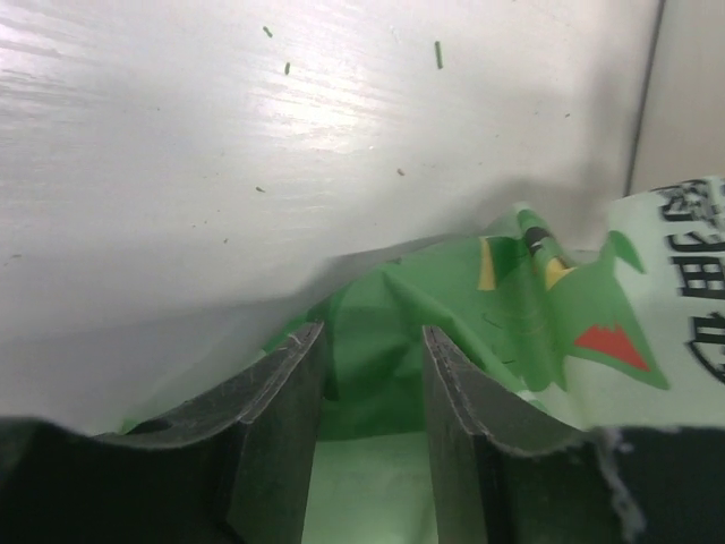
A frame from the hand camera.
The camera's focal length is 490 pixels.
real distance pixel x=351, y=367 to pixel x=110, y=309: 3 in
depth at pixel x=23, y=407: 5 in
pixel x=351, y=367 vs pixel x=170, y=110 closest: Pixel x=170, y=110
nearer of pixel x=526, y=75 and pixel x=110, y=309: Pixel x=110, y=309
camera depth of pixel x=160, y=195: 6 in
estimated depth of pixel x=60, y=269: 5 in
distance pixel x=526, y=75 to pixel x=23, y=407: 10 in
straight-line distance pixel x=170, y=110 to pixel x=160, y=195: 1 in
